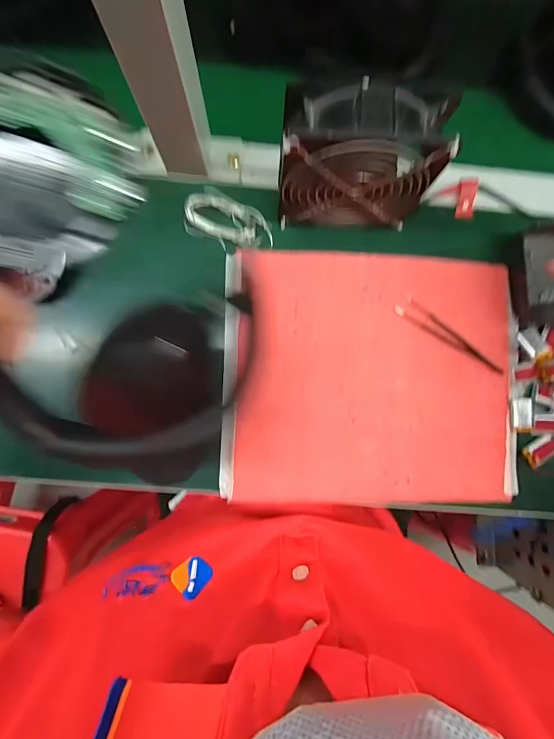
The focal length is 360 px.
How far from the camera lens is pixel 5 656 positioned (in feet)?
0.681

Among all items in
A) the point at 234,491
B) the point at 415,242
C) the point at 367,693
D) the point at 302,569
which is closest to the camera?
the point at 367,693

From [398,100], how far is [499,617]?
14.13 inches

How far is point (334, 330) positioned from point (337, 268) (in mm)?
59

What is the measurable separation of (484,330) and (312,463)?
20.8 cm

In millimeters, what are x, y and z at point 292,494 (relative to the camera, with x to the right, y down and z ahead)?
(14, 116, 334)

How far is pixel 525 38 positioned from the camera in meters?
0.361

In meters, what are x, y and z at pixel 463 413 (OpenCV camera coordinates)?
(0.179, 0.042, 0.343)

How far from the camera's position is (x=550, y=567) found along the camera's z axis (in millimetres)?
531

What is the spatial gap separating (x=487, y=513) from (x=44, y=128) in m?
0.440

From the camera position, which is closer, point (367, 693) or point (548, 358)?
point (367, 693)

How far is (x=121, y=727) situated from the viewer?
146 mm

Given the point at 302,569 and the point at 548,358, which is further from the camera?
the point at 548,358

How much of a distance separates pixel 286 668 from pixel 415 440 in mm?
221

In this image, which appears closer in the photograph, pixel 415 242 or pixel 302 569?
pixel 302 569

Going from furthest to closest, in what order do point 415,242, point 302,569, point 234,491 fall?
point 415,242 > point 234,491 > point 302,569

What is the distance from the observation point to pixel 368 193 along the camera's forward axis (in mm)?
293

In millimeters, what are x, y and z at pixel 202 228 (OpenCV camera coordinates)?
(-71, -133, 338)

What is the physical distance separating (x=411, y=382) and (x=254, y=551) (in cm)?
20.5

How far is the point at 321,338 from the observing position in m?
0.340

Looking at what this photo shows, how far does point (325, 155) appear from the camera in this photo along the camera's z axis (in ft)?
0.811

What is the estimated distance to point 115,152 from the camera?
6.60 inches

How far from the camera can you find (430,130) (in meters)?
0.253
